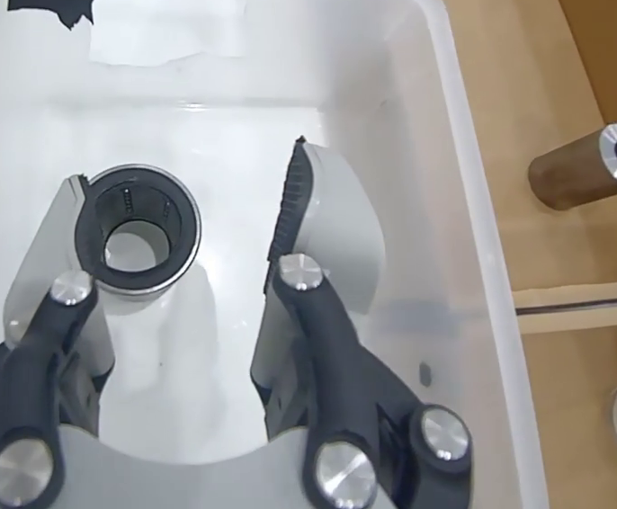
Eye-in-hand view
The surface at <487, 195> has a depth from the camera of 17.7 centimetres.
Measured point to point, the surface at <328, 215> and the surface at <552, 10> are 35.7 centimetres apart.
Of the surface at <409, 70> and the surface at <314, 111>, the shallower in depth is the surface at <409, 70>.
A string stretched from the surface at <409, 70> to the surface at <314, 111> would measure 8.3 centimetres.
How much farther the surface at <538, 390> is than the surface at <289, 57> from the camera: 7.3 centimetres.
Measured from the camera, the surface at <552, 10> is 34.9 centimetres away.
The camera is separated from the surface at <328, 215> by 10.4 centimetres.
